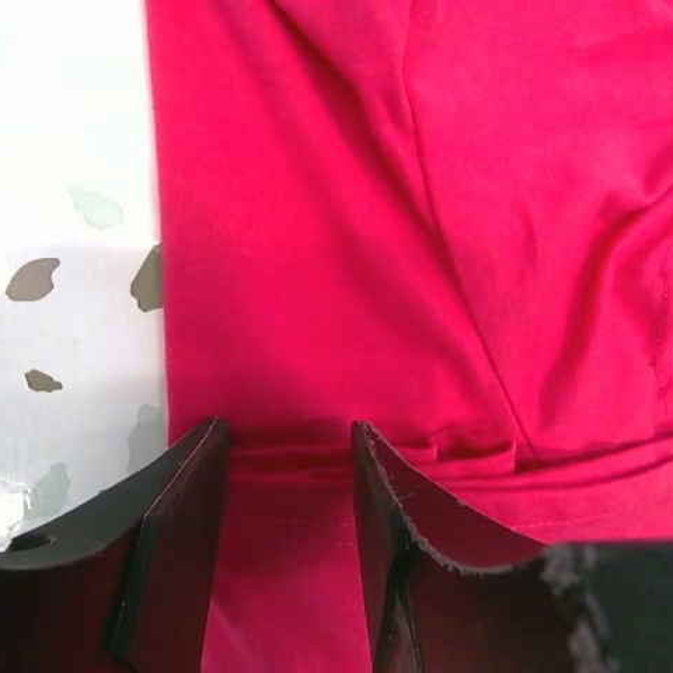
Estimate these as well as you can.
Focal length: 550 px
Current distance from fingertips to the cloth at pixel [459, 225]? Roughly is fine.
0.07m
